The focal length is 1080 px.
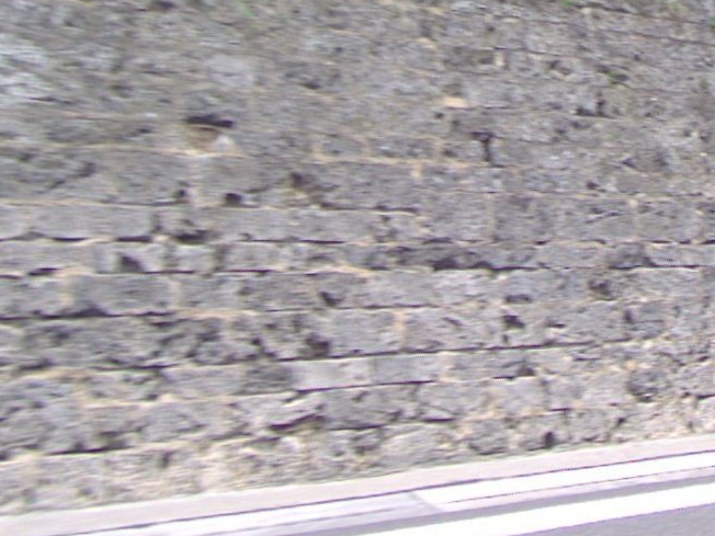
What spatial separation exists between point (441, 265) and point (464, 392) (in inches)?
29.5

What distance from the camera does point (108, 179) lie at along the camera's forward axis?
5834 mm

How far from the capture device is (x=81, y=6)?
19.4ft

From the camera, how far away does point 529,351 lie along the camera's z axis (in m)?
6.67

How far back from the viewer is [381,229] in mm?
6402

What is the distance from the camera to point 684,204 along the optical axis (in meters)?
7.36

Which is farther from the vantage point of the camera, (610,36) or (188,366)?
(610,36)

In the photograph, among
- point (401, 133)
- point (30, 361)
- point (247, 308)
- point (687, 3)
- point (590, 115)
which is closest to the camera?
point (30, 361)

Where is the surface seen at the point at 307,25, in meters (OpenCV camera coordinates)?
(-0.28, -1.39, 6.49)

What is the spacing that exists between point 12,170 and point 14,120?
0.84 ft

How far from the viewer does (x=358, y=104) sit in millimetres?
6441

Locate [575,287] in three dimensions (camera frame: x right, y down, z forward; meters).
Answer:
(1.41, 0.13, 6.86)

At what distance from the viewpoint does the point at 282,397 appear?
5.97 metres

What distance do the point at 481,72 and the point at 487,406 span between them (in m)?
2.05

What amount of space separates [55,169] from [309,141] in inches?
55.7

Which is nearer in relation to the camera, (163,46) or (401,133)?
(163,46)

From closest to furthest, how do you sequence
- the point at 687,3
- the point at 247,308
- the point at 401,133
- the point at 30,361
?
the point at 30,361 → the point at 247,308 → the point at 401,133 → the point at 687,3

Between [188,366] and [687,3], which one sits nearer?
[188,366]

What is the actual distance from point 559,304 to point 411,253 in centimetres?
103

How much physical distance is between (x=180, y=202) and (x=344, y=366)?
1.24 m

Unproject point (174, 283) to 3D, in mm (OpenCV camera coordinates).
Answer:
(-936, 73, 5834)

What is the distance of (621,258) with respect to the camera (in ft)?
23.2

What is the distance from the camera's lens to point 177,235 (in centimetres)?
592
